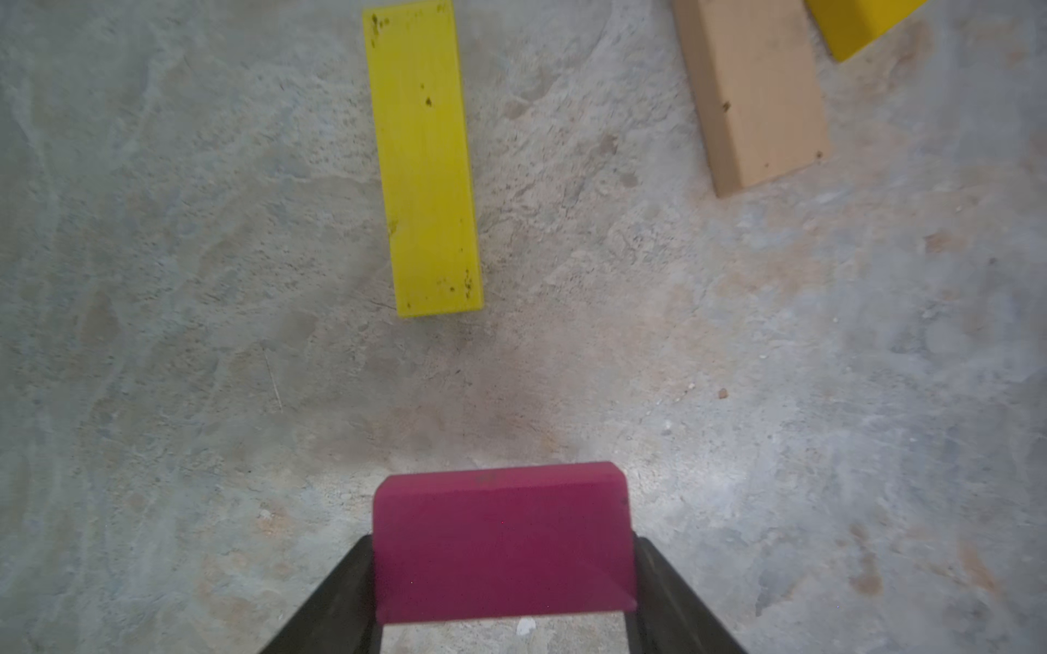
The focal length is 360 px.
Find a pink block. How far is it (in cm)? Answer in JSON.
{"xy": [510, 541], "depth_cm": 8.0}
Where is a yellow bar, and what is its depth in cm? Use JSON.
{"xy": [409, 32], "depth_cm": 10.8}
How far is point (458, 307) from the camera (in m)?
0.12
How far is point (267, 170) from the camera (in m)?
0.12
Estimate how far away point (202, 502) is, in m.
0.14
